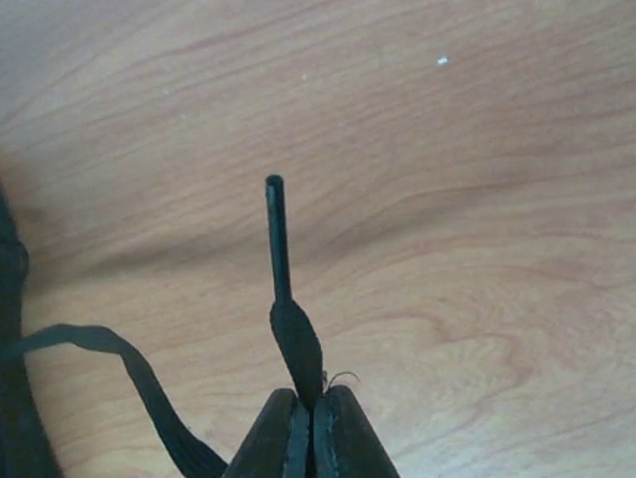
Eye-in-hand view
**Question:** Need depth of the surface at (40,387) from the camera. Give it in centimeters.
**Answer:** From the lens, the surface at (40,387) is about 26.5 centimeters away.

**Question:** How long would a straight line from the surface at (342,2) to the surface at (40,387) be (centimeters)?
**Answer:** The real-world distance between the surface at (342,2) and the surface at (40,387) is approximately 22.1 centimeters.

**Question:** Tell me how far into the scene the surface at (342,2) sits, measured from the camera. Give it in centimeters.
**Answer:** In this image, the depth of the surface at (342,2) is roughly 24.2 centimeters.

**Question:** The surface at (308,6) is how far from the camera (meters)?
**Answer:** Measured from the camera, the surface at (308,6) is 0.246 meters away.

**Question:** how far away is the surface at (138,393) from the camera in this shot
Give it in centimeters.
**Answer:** Along the camera's viewing axis, the surface at (138,393) is 25.0 centimeters out.

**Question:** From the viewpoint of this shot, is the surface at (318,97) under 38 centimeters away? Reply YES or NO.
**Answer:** YES.

